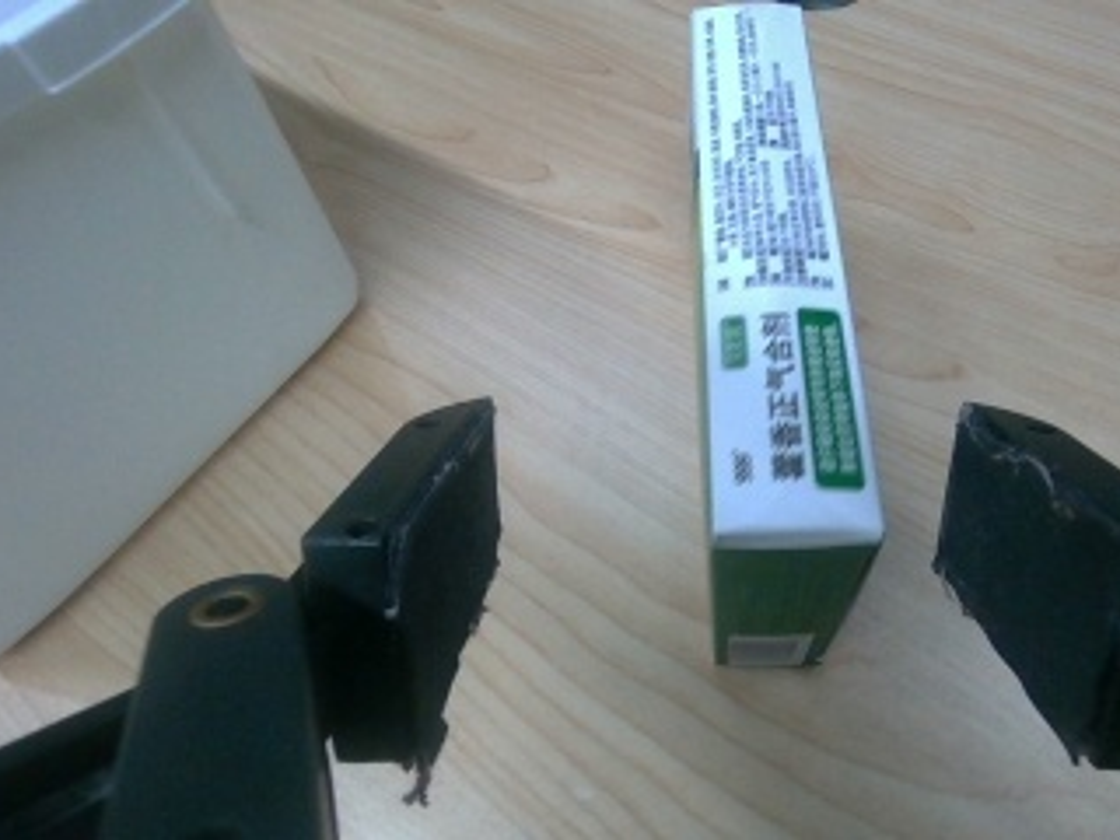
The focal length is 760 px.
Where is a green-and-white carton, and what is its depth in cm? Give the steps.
Pixel: (789, 460)
Edge pixels: (705, 338), (851, 330)
Size in the image = sqrt((851 - 705)^2 + (338 - 330)^2) = 146 px
Physical size: about 2.6 cm
Depth = focal length * physical size / size in the image = 760 * 2.6 / 146 = 13.5 cm
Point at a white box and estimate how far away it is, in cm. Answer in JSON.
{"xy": [131, 274], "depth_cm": 18.5}
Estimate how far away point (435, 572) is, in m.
0.078
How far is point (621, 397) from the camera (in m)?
0.243
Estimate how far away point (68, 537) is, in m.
0.205
